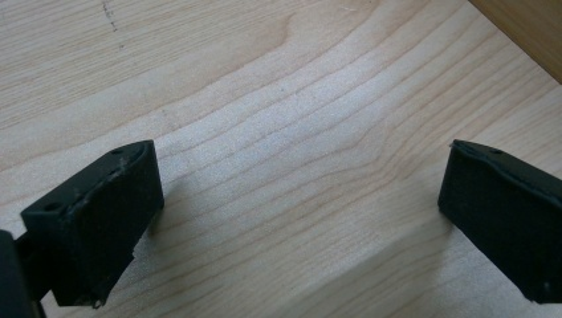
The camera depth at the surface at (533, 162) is 99 millimeters.
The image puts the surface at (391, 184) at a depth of 96 millimeters.
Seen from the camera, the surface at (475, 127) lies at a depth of 104 millimeters.
